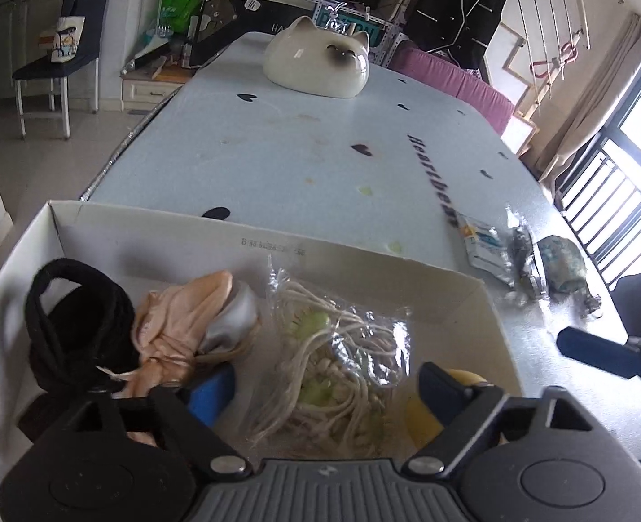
**Determine the distance from point <239, 22> to the white box at <256, 249>.**
Around 1876 millimetres, point to point.

**Give me the range from the camera to point <304, 275>.**
I'd say 188 millimetres.

**In this picture, how far from the camera is the white box at <256, 249>?**
It's about 176 millimetres away.

**Point <536, 150> vs point <314, 277>: is the first one farther from the camera? Answer yes or no.**
Yes.

